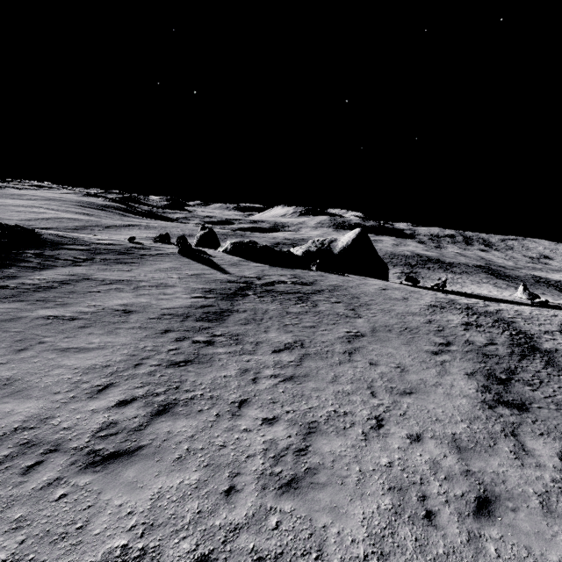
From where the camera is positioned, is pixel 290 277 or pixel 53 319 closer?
pixel 53 319

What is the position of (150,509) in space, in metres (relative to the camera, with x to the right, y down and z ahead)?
(-2.45, 4.29, 5.27)

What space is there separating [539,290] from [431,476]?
84083mm

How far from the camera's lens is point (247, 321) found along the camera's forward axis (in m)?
14.6

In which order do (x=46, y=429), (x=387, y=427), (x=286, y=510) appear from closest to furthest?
(x=286, y=510)
(x=46, y=429)
(x=387, y=427)

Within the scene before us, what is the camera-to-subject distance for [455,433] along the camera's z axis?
325 inches

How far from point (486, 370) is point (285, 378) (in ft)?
30.5

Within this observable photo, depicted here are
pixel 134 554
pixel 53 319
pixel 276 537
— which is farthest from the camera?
pixel 53 319

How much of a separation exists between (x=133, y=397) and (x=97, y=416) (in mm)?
1018

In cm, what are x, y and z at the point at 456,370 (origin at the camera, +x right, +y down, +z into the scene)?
(759, 386, 1218)

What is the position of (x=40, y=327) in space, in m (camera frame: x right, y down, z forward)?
(-9.84, 1.89, 11.52)

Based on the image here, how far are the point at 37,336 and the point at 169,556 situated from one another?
10.0 m

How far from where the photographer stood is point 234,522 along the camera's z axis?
5.22 metres

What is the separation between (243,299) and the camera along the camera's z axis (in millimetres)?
17781

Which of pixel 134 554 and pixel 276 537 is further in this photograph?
pixel 276 537

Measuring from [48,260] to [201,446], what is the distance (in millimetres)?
19911

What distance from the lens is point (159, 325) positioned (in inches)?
512

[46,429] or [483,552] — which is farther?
[46,429]

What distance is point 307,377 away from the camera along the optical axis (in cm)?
1030

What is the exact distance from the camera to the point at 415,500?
6.07 m

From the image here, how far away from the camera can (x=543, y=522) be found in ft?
19.3

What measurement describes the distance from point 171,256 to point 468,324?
79.3 feet

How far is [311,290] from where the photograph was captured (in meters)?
21.9
